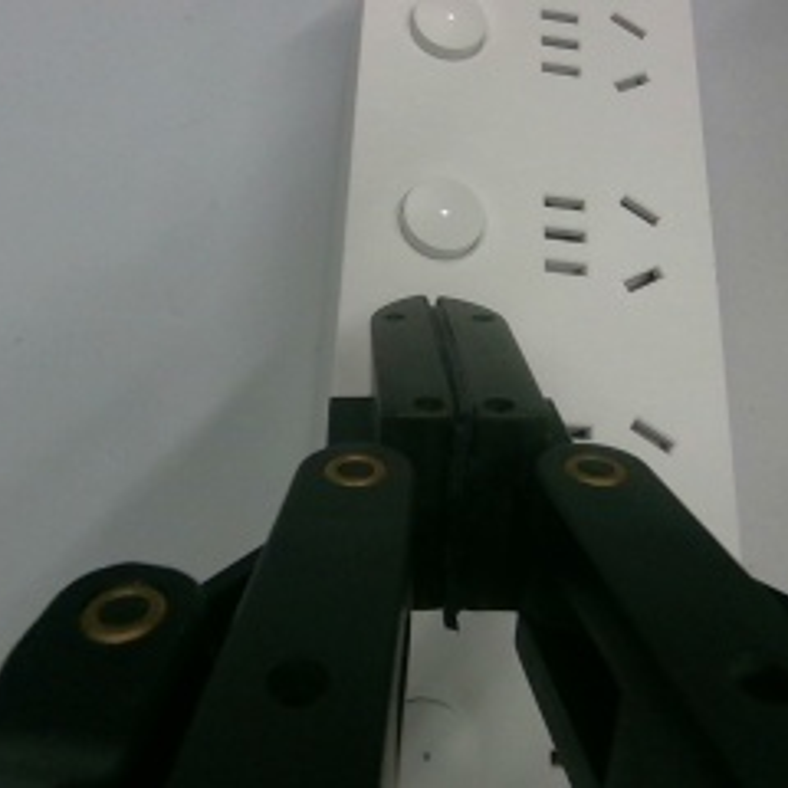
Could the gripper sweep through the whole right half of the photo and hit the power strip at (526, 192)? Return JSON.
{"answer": "yes"}

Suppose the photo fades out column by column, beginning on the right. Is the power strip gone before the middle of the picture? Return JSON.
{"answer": "yes"}

